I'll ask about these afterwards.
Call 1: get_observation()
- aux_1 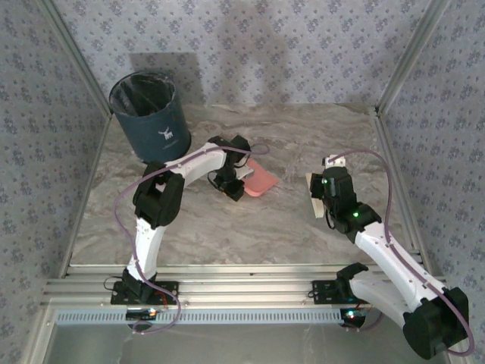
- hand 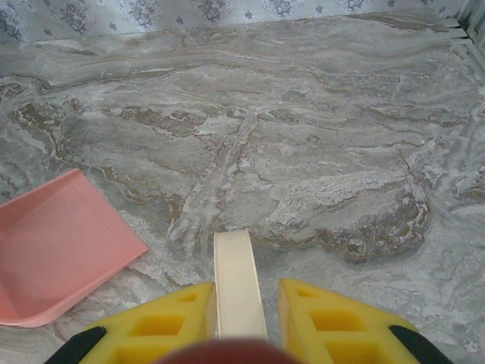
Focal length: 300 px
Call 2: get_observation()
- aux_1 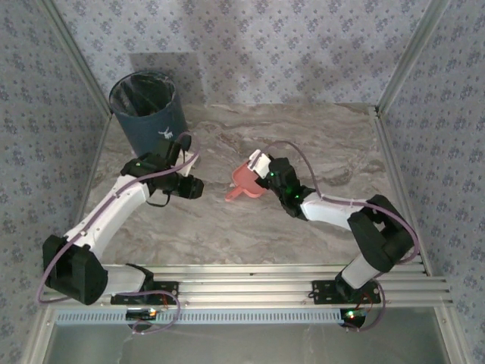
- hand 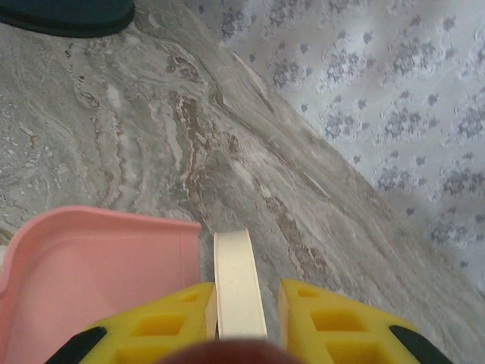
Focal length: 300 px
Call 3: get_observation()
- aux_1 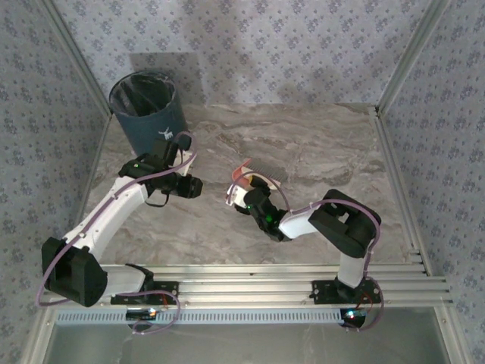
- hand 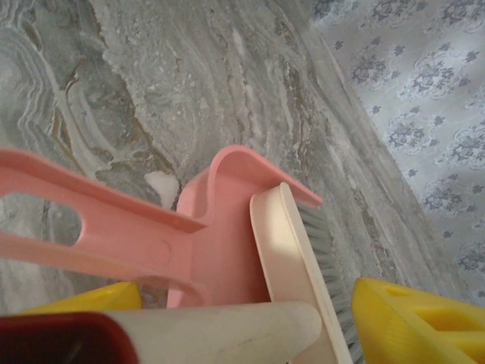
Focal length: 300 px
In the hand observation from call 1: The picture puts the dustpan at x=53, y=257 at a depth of 29.4 centimetres.
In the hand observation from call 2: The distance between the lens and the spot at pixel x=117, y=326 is 6.6 centimetres.
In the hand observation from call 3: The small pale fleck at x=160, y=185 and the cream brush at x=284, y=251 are 7.4 centimetres apart.
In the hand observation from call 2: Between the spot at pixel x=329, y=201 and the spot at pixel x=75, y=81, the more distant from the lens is the spot at pixel x=329, y=201.
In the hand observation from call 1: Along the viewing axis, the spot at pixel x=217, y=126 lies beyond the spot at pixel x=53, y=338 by 12.1 centimetres.
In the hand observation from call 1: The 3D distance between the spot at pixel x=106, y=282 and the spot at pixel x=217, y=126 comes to 21.5 centimetres.
